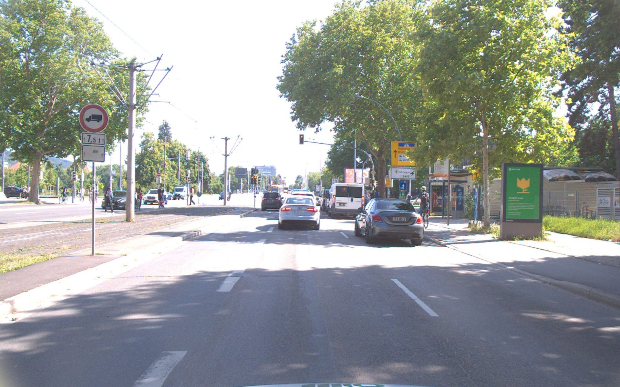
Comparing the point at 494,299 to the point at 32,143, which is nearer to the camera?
the point at 494,299

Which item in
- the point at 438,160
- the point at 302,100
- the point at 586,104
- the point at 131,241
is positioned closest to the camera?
the point at 131,241

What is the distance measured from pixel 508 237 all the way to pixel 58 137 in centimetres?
4232

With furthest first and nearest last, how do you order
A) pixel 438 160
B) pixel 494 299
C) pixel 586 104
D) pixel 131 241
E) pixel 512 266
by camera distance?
pixel 586 104
pixel 438 160
pixel 131 241
pixel 512 266
pixel 494 299

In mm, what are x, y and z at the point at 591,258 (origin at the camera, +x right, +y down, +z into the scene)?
(6529, 1536, 12326)

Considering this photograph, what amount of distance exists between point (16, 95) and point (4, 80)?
87.1 inches

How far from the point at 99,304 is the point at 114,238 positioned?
10.3 meters

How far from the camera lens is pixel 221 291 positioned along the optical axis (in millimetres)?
8101

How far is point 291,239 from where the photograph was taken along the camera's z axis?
1761 cm

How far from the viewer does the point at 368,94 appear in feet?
141

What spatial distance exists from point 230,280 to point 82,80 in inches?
1659

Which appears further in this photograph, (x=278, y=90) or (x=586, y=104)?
(x=278, y=90)

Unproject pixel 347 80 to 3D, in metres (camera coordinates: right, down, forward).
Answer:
(2.58, -8.22, 40.91)

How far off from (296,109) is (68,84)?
76.9ft

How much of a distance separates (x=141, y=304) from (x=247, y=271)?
10.3 ft

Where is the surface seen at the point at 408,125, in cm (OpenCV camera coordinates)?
(669, -440, 3723)

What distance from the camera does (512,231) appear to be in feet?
58.4

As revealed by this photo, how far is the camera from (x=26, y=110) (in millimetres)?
47403

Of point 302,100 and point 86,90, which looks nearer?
point 302,100

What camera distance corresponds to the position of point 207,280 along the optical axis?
9148 millimetres

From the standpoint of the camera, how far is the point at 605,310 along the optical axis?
7.60m

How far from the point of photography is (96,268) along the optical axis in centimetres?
995

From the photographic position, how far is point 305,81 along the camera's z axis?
1518 inches
